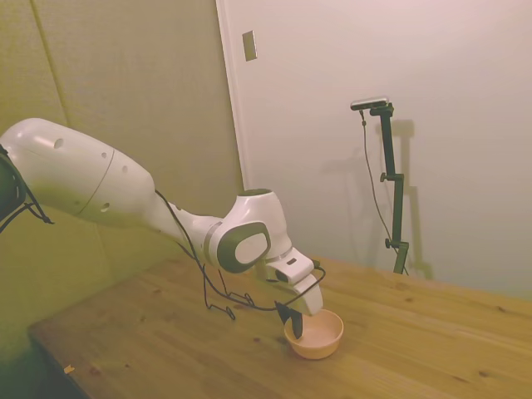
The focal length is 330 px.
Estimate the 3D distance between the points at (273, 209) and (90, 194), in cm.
31.4
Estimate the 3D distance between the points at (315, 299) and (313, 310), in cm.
2.0
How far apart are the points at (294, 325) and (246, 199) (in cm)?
30.5
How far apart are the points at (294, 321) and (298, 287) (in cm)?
12.9
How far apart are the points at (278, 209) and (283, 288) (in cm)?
16.9
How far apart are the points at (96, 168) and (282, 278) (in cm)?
37.6
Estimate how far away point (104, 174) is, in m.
0.432
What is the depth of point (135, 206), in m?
0.455
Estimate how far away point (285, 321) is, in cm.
72.6
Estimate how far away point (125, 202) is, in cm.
44.1
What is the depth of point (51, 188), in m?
0.397
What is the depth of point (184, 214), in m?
0.630
